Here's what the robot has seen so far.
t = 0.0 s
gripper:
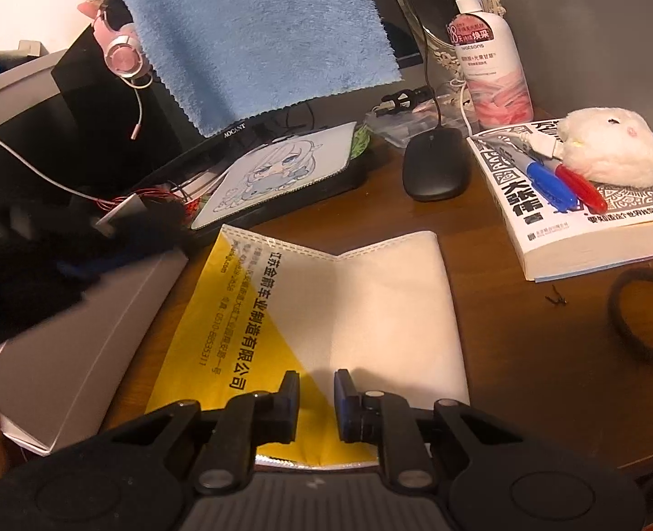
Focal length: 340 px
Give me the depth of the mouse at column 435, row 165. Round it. roughly 0.28 m
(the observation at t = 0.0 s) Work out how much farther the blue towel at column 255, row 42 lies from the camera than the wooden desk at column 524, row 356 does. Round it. roughly 0.26 m
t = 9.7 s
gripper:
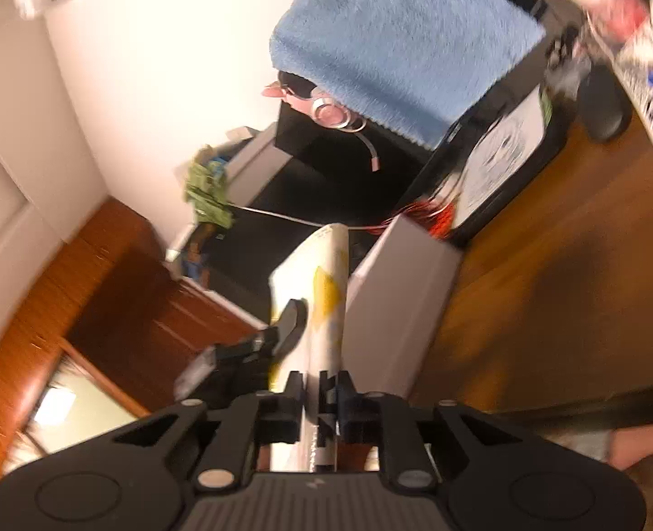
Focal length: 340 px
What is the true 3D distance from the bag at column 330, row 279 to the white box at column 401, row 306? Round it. roughly 0.28 m
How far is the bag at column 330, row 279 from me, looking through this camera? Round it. roughly 0.15 m
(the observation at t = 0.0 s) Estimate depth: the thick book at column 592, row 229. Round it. roughly 0.14 m
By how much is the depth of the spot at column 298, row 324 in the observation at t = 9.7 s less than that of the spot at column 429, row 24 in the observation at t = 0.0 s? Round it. 0.20 m
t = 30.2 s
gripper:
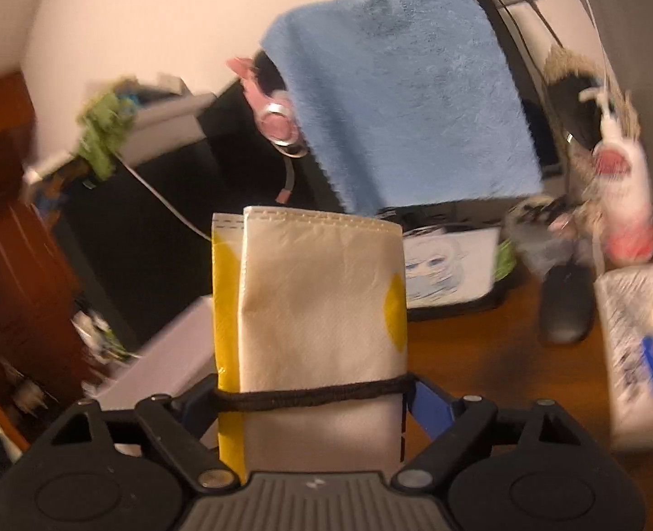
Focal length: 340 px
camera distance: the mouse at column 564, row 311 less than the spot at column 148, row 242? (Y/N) Y
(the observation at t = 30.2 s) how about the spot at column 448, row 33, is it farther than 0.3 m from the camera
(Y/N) Y
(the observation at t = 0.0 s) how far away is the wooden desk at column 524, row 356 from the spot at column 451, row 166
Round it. roughly 0.19 m
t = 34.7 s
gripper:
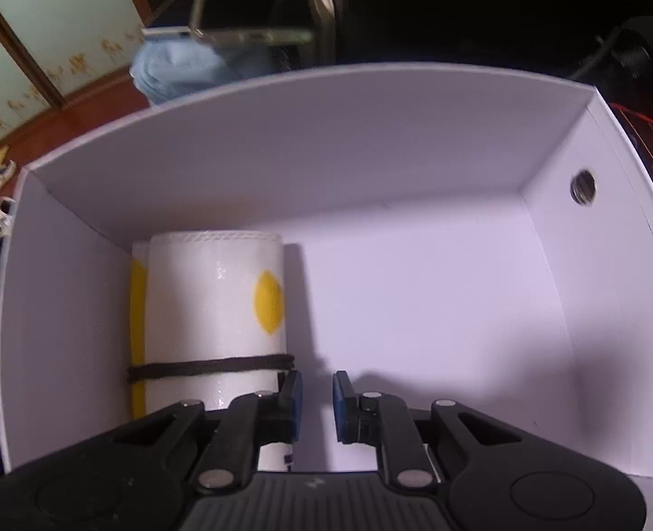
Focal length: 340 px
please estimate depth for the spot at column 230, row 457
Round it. roughly 0.06 m
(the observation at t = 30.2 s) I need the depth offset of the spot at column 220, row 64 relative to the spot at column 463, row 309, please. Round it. roughly 0.33 m
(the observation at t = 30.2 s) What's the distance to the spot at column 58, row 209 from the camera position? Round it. roughly 0.47 m
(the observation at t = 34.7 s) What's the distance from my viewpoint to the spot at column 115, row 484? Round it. roughly 0.04 m
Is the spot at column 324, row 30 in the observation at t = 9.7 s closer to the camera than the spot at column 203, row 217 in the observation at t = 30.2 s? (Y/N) Y
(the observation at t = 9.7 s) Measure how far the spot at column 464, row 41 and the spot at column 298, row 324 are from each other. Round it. roughly 0.49 m
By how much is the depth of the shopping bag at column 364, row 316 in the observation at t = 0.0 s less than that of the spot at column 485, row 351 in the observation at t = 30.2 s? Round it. 0.12 m
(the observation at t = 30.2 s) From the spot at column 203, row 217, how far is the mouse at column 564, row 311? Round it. roughly 0.64 m
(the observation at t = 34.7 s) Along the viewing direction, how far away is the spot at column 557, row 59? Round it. roughly 0.18 m
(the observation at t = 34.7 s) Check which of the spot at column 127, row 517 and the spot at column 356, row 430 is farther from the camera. the spot at column 356, row 430
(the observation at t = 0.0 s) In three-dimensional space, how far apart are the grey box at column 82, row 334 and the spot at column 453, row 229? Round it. roughly 0.32 m
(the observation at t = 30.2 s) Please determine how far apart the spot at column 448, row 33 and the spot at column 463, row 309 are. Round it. roughly 0.37 m
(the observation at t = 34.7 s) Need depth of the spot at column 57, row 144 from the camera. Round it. roughly 1.14 m
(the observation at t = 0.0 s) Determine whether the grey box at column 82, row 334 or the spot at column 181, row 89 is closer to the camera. the grey box at column 82, row 334
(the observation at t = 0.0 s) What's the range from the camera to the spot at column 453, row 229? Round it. roughly 0.23 m
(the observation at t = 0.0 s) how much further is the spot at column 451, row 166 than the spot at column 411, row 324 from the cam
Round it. roughly 0.10 m
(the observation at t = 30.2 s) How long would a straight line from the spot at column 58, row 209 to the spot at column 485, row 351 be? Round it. roughly 0.69 m
